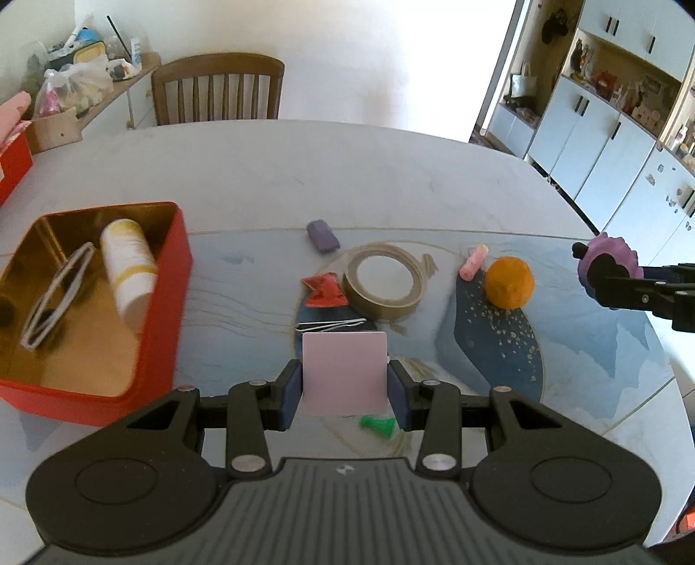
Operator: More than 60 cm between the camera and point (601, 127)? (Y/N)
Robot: Y
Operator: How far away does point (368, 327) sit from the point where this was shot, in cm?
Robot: Approximately 27.5 cm.
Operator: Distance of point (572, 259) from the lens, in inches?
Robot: Maybe 15.9 in.
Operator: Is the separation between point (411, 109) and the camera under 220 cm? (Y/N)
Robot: Y
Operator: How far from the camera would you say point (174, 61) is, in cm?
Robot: Roughly 74.7 cm from the viewpoint.
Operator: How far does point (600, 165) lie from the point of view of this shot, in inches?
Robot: I'd say 60.6 in.
